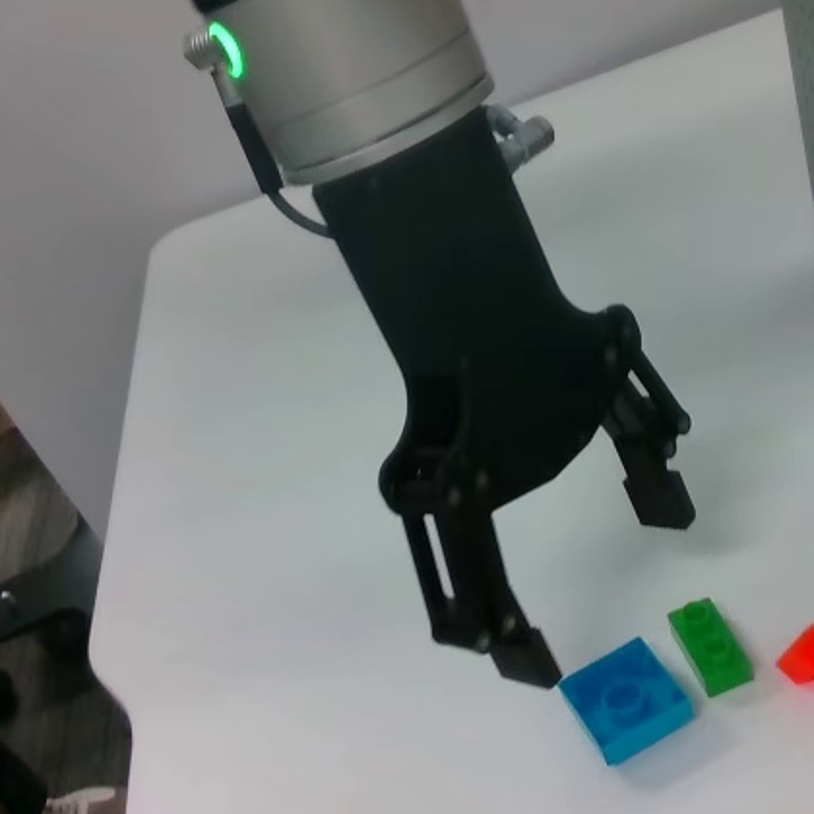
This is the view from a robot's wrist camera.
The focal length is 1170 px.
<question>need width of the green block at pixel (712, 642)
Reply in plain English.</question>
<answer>Best guess: 18 mm.</answer>
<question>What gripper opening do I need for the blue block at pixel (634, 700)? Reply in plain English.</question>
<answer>Maybe 31 mm.</answer>
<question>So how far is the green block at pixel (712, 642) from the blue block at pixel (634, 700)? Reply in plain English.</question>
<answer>It's about 31 mm.</answer>
